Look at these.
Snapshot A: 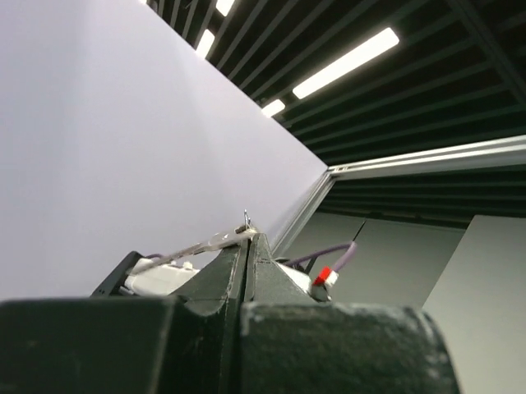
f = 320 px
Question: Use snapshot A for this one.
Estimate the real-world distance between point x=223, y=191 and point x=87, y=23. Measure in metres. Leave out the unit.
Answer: 0.498

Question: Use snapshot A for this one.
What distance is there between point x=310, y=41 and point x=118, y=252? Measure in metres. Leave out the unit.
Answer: 1.935

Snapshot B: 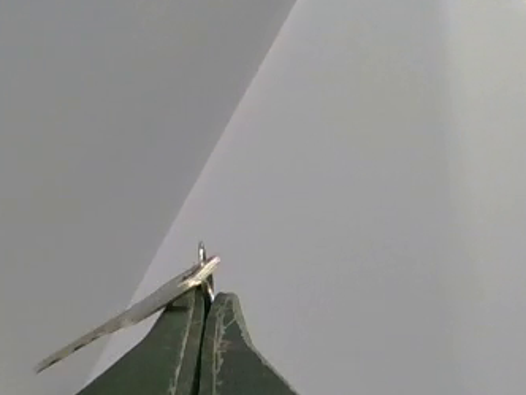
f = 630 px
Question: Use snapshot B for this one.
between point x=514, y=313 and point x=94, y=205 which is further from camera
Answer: point x=94, y=205

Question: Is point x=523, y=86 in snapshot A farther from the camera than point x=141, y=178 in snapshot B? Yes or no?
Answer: Yes

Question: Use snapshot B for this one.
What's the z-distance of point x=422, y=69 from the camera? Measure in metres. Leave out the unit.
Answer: 0.892

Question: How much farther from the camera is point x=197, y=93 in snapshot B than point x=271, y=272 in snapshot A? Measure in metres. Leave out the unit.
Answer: 0.876

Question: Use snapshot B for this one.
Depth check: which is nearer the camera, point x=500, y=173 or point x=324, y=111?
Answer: point x=500, y=173

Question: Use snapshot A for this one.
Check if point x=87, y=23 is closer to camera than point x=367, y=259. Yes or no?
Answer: Yes

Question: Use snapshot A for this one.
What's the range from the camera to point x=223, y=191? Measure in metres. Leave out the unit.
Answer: 0.838

